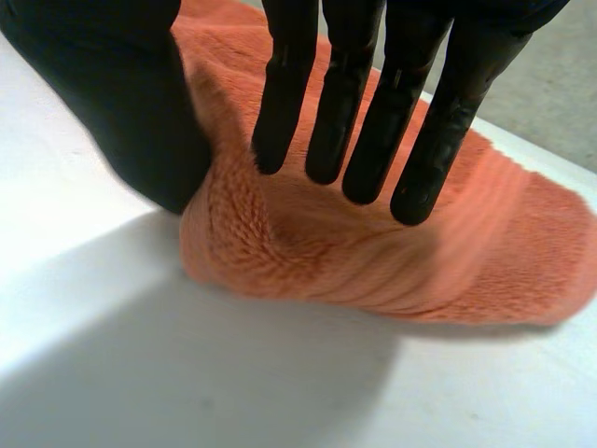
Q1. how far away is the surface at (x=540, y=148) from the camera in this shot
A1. Looks like 0.557m.

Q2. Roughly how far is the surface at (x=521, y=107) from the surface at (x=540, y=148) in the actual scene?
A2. I get 0.070m.

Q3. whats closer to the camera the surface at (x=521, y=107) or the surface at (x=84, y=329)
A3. I'd say the surface at (x=84, y=329).

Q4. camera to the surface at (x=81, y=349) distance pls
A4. The camera is 0.168m from the surface at (x=81, y=349).

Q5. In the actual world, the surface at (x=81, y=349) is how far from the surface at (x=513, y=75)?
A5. Looks like 0.646m.

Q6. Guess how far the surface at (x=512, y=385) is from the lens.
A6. 0.212m.

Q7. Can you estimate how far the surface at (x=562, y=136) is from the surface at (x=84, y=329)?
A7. It's about 0.656m.

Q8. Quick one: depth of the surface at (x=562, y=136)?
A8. Around 0.551m.

